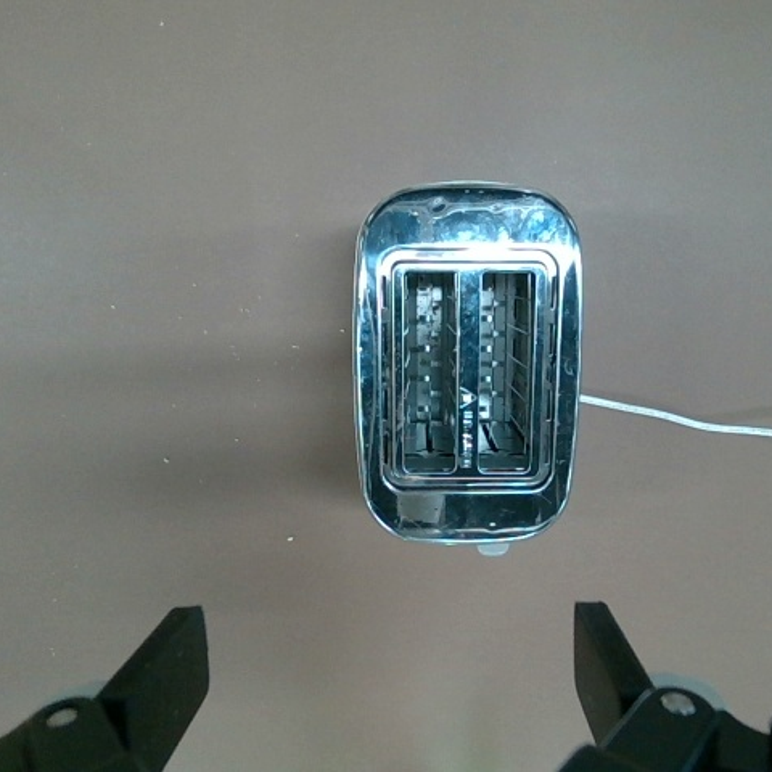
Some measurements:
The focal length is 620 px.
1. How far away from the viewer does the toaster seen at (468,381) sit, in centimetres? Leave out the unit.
42.5
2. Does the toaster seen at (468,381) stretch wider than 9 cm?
yes
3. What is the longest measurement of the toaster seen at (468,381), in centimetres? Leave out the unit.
24.6
